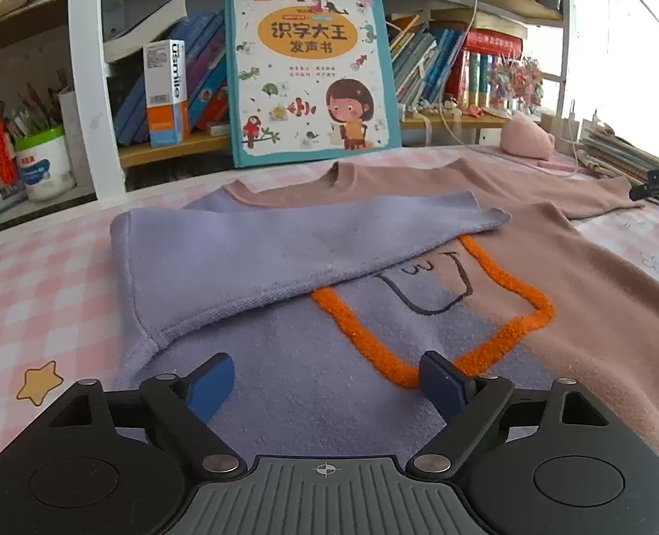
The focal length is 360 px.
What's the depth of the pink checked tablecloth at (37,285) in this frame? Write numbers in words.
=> twenty-three centimetres
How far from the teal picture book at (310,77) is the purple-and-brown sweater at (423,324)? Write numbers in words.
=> forty centimetres
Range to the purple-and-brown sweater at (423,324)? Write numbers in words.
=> nineteen centimetres
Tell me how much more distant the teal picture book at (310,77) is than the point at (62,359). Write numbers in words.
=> twenty-eight centimetres
